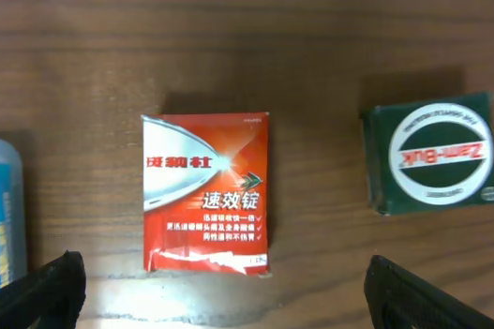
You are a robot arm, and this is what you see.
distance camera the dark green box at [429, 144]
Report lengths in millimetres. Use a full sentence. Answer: The dark green box at [429, 144] is at a depth of 165 millimetres.
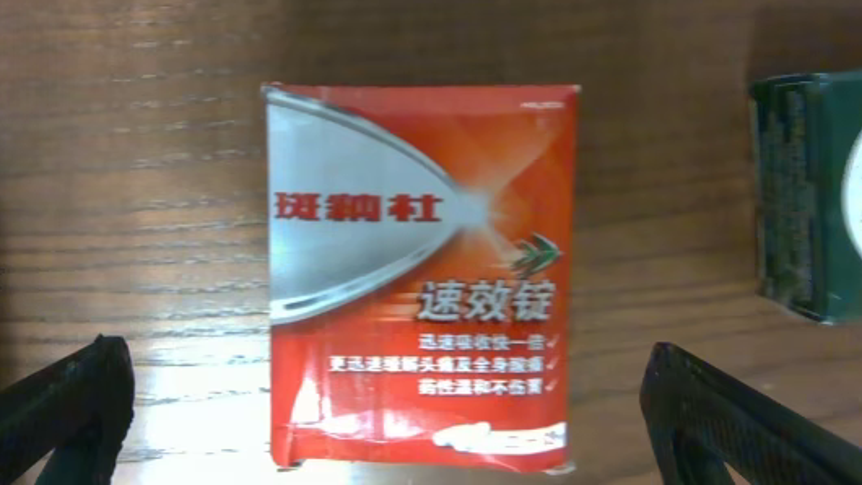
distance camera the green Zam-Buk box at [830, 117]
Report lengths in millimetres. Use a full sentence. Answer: The green Zam-Buk box at [830, 117] is at a depth of 124 millimetres.
